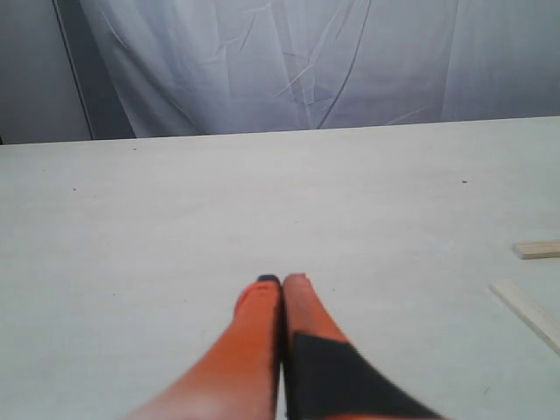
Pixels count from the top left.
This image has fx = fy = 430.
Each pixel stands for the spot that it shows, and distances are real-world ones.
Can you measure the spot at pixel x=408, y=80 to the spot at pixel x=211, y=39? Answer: 0.368 meters
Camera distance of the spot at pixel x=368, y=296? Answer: 0.372 meters
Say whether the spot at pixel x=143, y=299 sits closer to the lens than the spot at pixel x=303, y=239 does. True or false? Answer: true
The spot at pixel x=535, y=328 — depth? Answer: 0.336 meters
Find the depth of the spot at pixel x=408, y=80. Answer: 0.806 meters
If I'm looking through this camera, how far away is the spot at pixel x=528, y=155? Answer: 0.597 meters
